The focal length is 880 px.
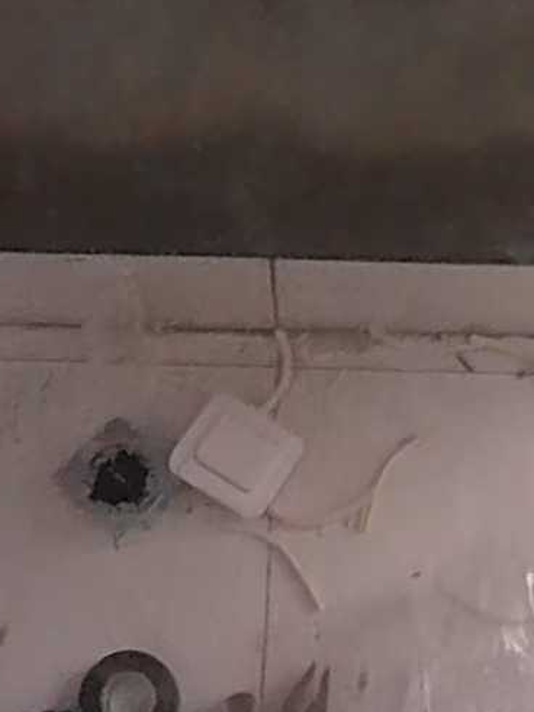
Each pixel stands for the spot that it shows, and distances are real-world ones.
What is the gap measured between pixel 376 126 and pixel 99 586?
36.7 cm

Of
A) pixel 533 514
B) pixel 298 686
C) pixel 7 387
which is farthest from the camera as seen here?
pixel 7 387

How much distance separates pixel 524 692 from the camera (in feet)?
1.892

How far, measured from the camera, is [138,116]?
53.5 cm

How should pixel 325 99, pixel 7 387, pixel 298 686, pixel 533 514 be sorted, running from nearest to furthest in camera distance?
pixel 325 99 → pixel 298 686 → pixel 533 514 → pixel 7 387

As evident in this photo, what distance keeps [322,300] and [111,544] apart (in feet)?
0.814

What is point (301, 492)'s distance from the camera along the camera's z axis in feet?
2.176

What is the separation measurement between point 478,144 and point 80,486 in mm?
362

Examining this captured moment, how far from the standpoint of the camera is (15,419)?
0.703m

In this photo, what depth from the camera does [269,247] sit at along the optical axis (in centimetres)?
60.0

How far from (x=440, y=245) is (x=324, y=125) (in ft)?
0.359

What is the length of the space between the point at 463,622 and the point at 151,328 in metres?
0.318

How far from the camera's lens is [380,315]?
0.707 metres

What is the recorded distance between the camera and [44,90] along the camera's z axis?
21.03 inches

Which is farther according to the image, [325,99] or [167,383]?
[167,383]

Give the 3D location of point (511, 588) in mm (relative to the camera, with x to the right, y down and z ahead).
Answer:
(175, 165, 608)

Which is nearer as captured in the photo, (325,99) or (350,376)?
(325,99)

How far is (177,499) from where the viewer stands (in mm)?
662

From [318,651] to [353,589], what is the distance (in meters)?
0.052

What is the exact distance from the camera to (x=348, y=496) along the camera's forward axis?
65.8 cm

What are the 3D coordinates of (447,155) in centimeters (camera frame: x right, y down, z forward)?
(10.2, -11.0, 51.6)

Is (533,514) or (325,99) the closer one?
(325,99)

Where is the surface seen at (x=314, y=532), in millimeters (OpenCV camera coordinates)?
(35, 132, 647)
